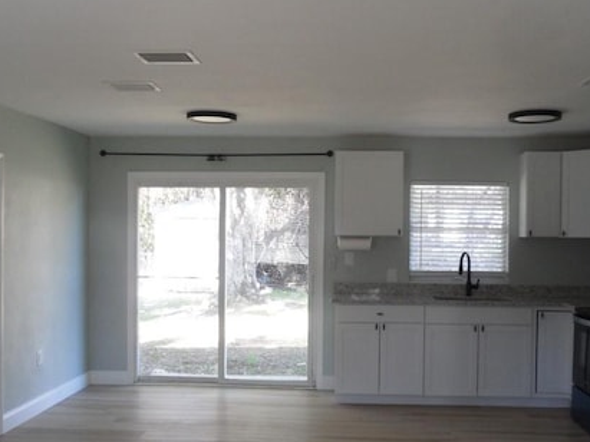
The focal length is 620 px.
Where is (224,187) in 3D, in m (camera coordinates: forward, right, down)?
(6.04, -0.68, -0.32)

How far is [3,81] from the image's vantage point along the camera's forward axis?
3815mm

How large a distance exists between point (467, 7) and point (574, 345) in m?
3.55

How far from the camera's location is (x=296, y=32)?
2.81 metres

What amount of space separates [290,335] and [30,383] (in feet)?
7.61

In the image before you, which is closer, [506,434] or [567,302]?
[506,434]

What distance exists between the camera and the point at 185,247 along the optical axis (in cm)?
608

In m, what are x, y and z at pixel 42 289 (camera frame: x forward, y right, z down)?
(5.13, -2.08, 0.57)

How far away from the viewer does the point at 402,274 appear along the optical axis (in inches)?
231

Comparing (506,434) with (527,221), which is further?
(527,221)

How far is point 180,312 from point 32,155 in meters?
2.02

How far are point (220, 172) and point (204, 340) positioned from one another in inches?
64.8

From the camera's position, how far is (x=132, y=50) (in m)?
3.14

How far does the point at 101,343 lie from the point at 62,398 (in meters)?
0.73

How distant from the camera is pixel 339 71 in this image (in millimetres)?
3450

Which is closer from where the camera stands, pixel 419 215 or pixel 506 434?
pixel 506 434

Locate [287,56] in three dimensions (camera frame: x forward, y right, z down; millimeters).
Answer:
(3192, -36, -833)

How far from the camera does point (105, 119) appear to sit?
514 cm

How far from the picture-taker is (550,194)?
548 centimetres

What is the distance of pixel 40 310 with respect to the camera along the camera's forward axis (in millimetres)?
5099

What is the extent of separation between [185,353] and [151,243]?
3.74 feet
